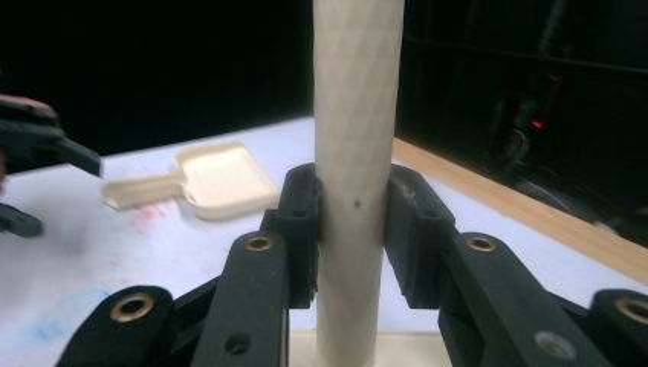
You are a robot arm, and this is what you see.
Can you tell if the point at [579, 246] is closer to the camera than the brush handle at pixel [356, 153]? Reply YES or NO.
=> NO
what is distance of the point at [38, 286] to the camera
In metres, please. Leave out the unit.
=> 0.265
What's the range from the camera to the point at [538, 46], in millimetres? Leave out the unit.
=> 1624
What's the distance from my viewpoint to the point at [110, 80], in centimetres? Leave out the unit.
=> 80.7
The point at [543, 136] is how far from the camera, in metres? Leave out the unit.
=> 1.714
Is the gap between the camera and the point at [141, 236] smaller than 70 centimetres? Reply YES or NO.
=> YES
